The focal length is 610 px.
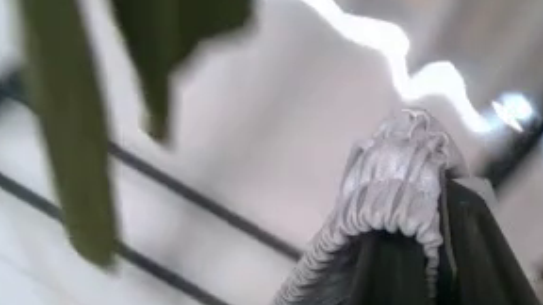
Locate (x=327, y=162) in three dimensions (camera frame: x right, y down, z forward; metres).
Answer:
(0.109, 0.020, 1.153)

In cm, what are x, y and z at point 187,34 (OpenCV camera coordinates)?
(-7.3, -10.7, 59.6)

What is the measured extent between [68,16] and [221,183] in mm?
663

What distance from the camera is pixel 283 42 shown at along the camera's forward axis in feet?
4.264

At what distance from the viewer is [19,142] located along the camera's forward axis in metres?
1.066

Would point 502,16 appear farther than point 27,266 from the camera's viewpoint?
Yes

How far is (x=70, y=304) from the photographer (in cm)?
92.8

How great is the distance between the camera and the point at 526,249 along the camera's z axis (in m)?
1.126

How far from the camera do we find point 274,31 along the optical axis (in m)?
1.311

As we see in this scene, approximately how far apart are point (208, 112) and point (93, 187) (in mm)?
614

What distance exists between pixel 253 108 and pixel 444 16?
0.405 metres

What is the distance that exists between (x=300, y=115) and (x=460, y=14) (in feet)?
1.195

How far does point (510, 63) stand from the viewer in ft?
3.839

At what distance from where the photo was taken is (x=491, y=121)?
1.272 metres

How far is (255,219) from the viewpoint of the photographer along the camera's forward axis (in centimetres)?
106.0

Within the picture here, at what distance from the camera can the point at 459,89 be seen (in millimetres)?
1293

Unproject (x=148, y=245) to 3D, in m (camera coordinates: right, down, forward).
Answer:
(-0.190, 0.149, 0.999)

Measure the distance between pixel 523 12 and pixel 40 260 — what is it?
919mm

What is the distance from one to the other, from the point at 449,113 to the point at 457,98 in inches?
1.61
